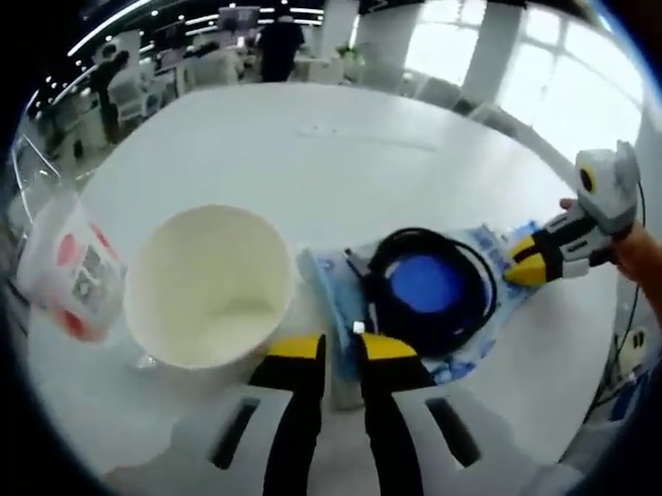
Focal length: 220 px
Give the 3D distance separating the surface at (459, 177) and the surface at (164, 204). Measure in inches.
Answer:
17.3 inches.
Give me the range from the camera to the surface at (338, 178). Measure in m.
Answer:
0.257 meters.
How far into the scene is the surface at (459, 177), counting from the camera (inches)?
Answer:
13.1 inches.
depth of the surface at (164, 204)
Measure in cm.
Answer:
18.6 centimeters.
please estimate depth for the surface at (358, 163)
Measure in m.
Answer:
0.288 meters.
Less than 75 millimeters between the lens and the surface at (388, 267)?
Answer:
No.
